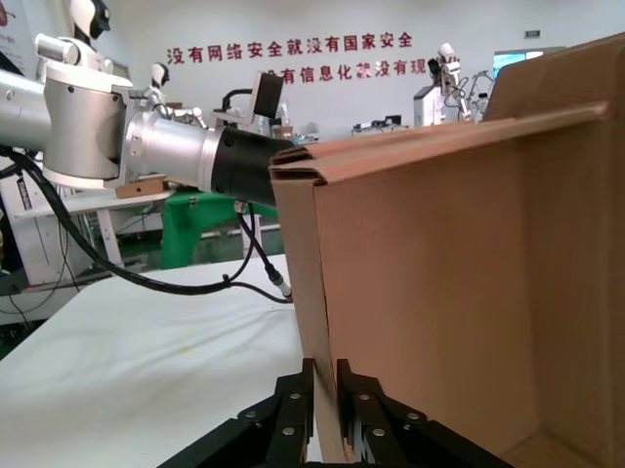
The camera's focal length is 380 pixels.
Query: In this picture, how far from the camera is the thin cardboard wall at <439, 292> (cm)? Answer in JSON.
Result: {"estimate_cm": 21}
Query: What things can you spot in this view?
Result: I can see an open cardboard box, a white tabletop, a silver and black robot arm, black cables, a green cloth, black gripper fingers and red Chinese lettering on the wall.
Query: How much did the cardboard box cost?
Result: Can't tell from the photo.
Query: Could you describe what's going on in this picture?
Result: A black gripper is positioned at the edge of an open cardboard box by a white table, with a silver and black robot arm reaching toward the box and more robotic equipment in the room behind.
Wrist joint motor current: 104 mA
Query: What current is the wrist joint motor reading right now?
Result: The wrist joint motor current reads 104 mA.
